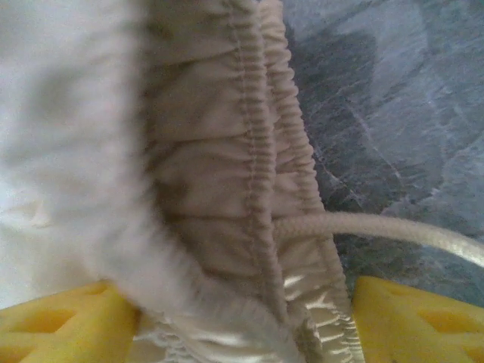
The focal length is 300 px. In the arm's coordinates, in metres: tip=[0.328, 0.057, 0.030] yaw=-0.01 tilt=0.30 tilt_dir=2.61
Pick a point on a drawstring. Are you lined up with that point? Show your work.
Drawstring: at (328, 223)
Where the gripper would land: (246, 290)
Offset right in the image ≈ 0.023 m
Offset up in the image ≈ 0.026 m
Image right, in the arm's axes = (cos(yaw), sin(yaw)) = (cos(-0.01), sin(-0.01)) = (1.000, -0.010)
Image up, in the arm's axes = (-sin(yaw), cos(yaw)) = (0.010, 1.000)
Move = offset right × image right + offset up × image up = 0.023 × (1.000, -0.010) + 0.026 × (0.010, 1.000) = (0.023, 0.026) m
Target = tip + move = (0.328, 0.057) + (0.023, 0.026) = (0.351, 0.083) m
Distance to move = √(0.023² + 0.026²) = 0.035 m
Lined up (within 0.02 m)? 0.035 ≥ 0.02, so no
